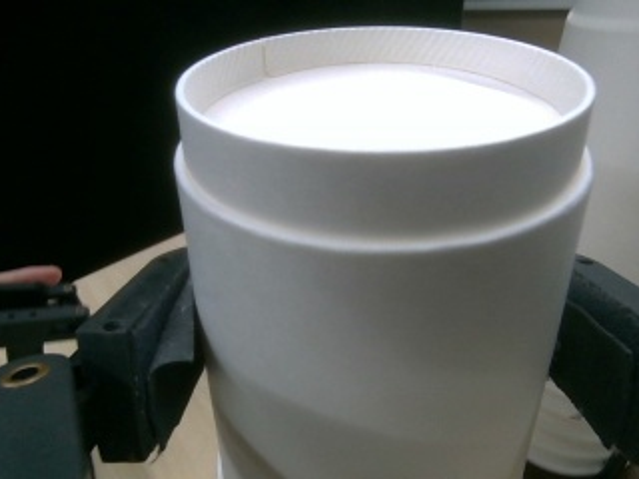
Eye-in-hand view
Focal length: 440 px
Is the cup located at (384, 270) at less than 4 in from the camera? yes
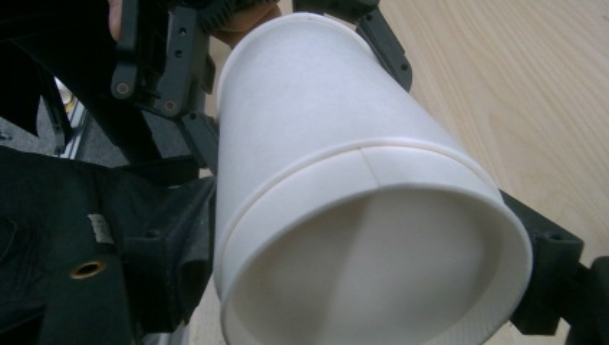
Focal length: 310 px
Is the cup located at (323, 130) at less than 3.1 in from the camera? yes
